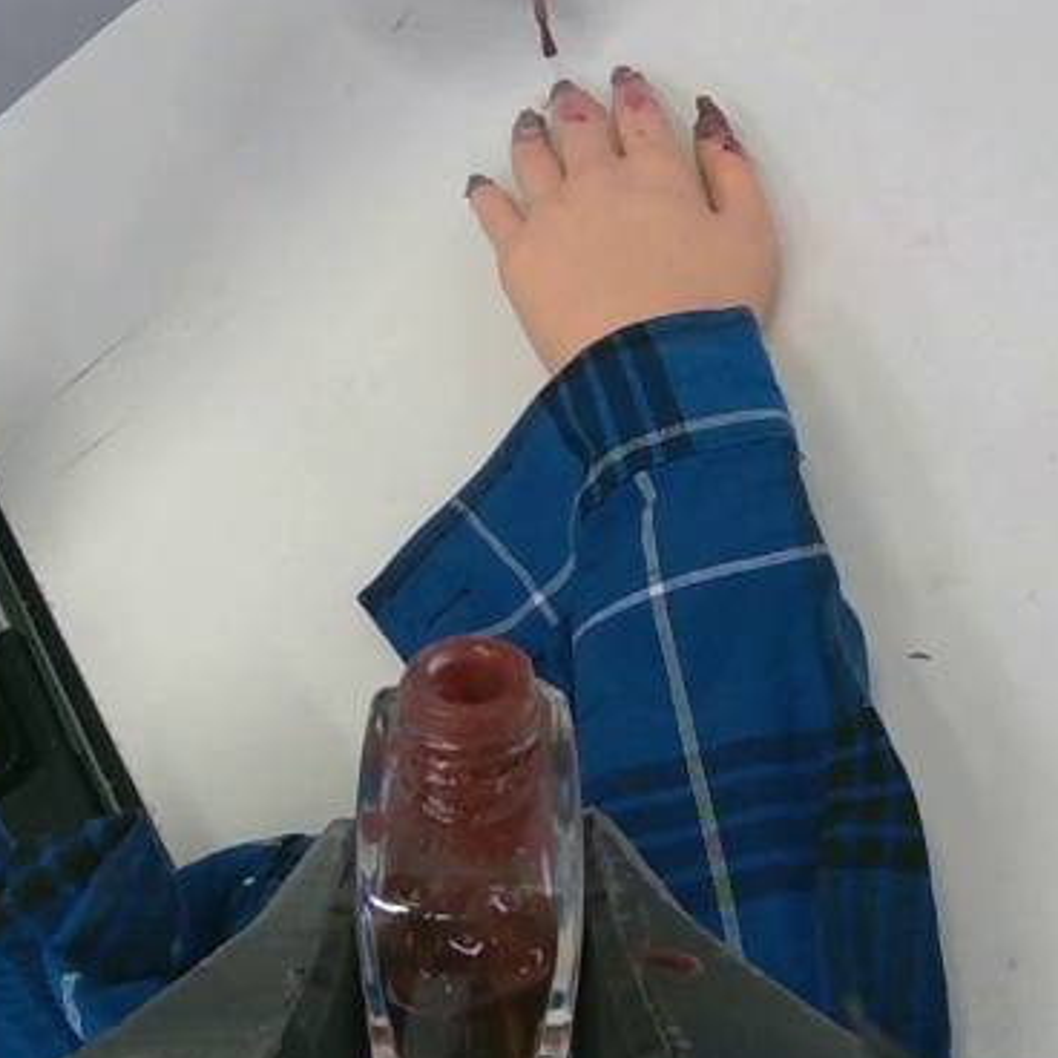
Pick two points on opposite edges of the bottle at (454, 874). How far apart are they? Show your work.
Physical size ~ 2.0 cm
Edges: (357, 874), (579, 874)
Apparent size = 579 - 357 = 222 px
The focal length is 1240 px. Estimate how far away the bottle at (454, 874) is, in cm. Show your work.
Depth = focal length * physical size / apparent size = 1240 * 2.0 / 222 = 11.2 cm
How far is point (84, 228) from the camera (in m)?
0.55
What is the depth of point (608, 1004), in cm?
9.8
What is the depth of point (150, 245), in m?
0.53
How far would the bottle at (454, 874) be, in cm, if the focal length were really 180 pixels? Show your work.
Depth = focal length * physical size / apparent size = 180 * 2.0 / 222 = 1.6 cm
